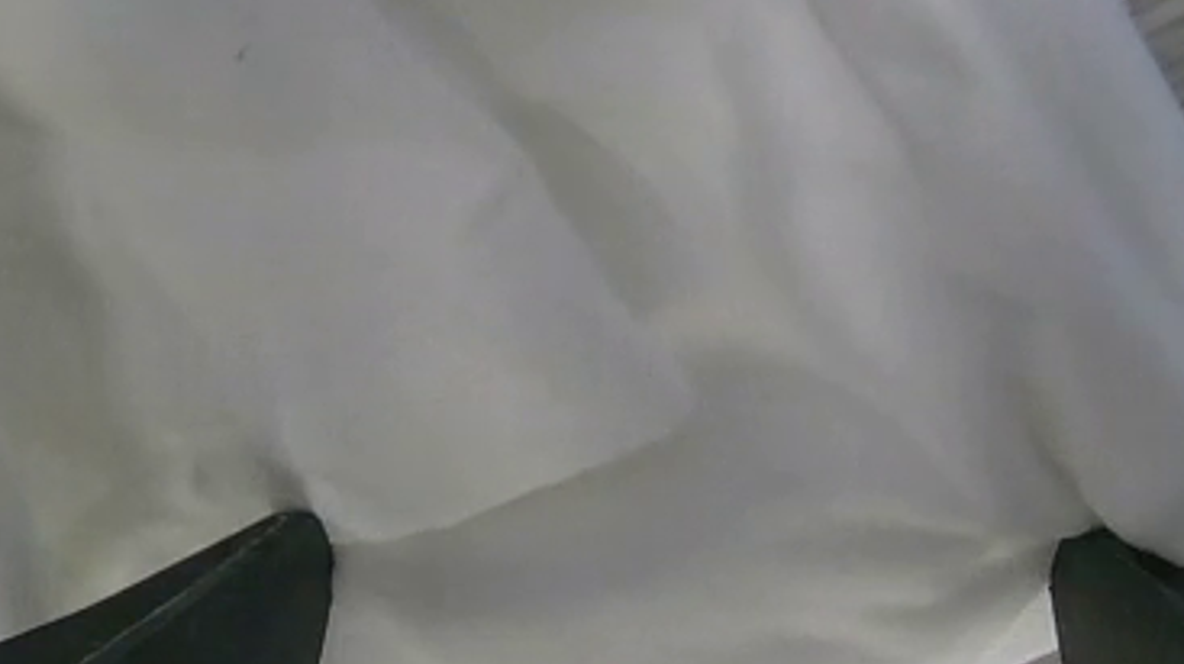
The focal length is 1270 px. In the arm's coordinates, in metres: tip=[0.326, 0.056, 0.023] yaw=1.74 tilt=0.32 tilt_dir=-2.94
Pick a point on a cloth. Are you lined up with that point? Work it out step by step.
Cloth: pixel (527, 104)
Going straight down, the gripper lands at: (684, 553)
Gap right in the picture ≈ -0.017 m
Gap up in the picture ≈ 0.052 m
Picture right, in the arm's axes = (cos(yaw), sin(yaw)) = (cos(1.74), sin(1.74)) = (-0.168, 0.986)
Picture up, in the arm's axes = (-sin(yaw), cos(yaw)) = (-0.986, -0.168)
Move = gap right × picture right + gap up × picture up = -0.017 × (-0.168, 0.986) + 0.052 × (-0.986, -0.168) = (-0.048, -0.025) m
Goal = tip + move = (0.326, 0.056) + (-0.048, -0.025) = (0.278, 0.031) m
Length of the move = √((-0.048)² + (-0.025)²) = 0.054 m
Lined up (within 0.02 m)? 0.054 ≥ 0.02, so no
